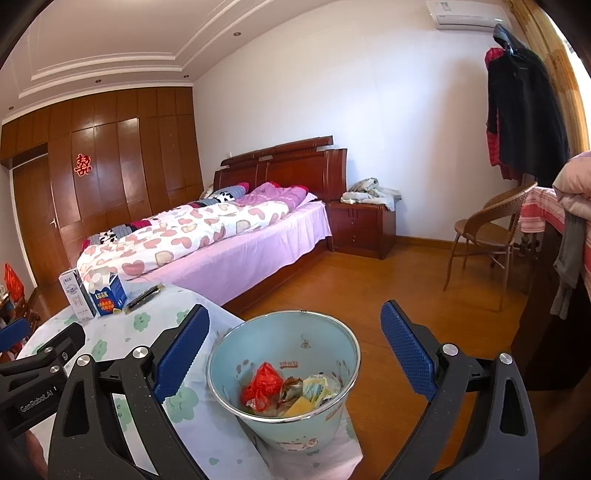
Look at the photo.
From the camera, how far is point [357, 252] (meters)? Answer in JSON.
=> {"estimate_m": 1.94}
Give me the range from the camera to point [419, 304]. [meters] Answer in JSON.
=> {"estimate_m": 1.19}
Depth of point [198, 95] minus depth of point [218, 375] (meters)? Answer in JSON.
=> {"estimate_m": 2.88}
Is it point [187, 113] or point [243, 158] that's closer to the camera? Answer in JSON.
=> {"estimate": "point [243, 158]"}
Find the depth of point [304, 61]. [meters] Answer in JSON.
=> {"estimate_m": 1.93}
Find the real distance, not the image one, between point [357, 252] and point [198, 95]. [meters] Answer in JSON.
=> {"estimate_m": 3.69}
